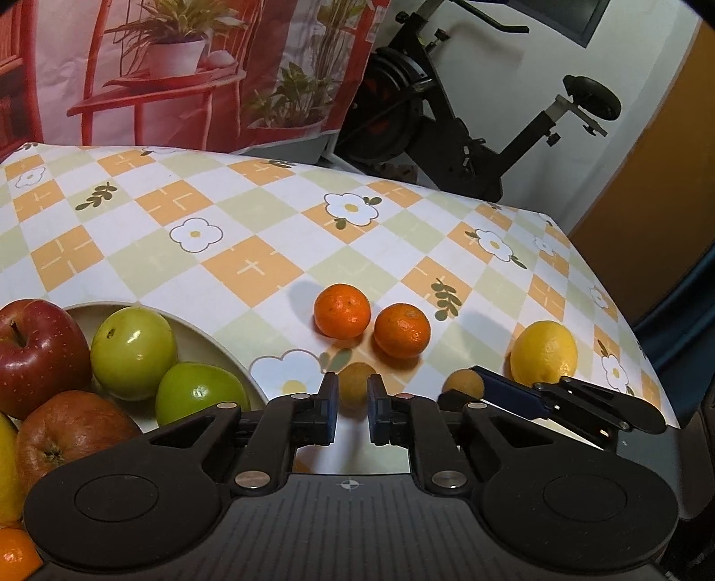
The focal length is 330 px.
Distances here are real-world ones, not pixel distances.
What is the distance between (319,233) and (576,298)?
33.8 centimetres

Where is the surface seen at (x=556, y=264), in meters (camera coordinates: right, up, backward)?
(0.291, 0.053, -0.406)

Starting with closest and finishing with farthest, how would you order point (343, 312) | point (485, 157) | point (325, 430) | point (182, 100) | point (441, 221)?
1. point (325, 430)
2. point (343, 312)
3. point (441, 221)
4. point (182, 100)
5. point (485, 157)

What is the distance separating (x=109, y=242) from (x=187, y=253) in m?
0.070

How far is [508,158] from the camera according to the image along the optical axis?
3.145 ft

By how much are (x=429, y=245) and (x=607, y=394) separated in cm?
22.0

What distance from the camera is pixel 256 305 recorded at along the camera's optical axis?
22.0cm

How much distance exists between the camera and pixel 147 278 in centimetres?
20.4

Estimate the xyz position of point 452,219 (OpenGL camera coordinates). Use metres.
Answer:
(0.123, 0.100, -0.383)

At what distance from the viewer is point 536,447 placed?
0.066 m

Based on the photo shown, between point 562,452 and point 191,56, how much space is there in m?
0.841

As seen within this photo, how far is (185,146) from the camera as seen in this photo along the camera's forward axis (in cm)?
70.5

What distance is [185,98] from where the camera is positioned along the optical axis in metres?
0.600

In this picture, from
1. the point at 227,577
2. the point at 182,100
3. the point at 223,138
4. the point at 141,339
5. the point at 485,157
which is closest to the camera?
the point at 227,577

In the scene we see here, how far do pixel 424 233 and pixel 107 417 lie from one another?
319mm

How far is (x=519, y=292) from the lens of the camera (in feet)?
1.076

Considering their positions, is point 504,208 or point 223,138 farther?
point 223,138

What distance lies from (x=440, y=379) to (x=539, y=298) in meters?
0.191

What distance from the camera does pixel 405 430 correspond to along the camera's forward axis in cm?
10.7

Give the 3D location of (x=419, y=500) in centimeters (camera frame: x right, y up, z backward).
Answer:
(1.3, -3.8, -5.5)

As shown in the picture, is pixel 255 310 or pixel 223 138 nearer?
pixel 255 310

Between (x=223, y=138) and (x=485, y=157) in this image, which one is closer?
(x=223, y=138)

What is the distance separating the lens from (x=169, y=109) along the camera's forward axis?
587mm
